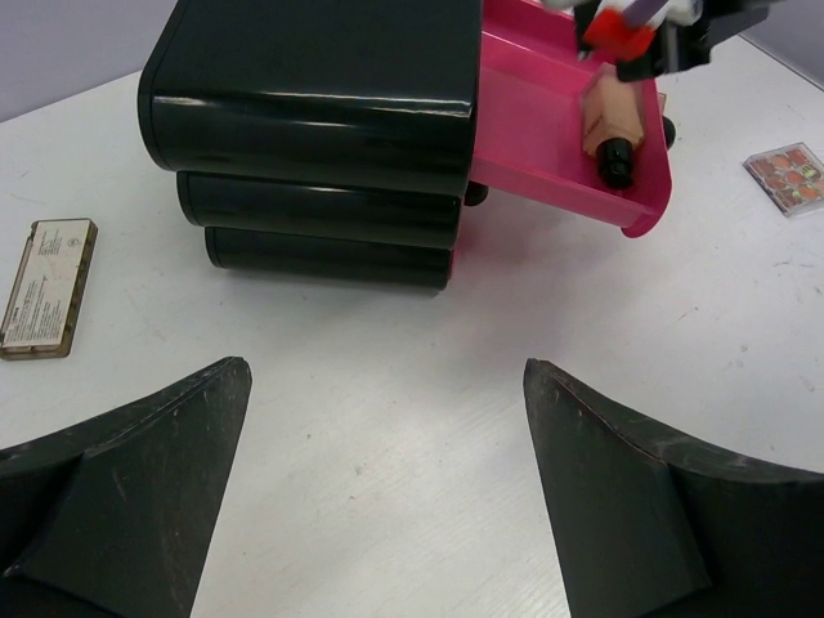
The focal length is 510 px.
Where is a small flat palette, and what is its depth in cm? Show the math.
Pixel: (788, 178)
Opposite edges: (771, 150), (818, 207)
Size in the image = sqrt((818 - 771)^2 + (207 - 150)^2) = 74 px
True size ≈ 7.2 cm
Distance = focal length * true size / size in the image = 510 * 7.2 / 74 = 49.6 cm
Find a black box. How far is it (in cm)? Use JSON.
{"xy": [310, 77], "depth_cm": 28.3}
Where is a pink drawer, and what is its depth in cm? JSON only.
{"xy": [541, 129], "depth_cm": 36.4}
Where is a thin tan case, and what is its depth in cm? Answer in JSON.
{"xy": [50, 287], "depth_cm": 41.3}
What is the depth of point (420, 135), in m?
0.279
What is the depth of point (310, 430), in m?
0.377
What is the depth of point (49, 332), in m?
0.395
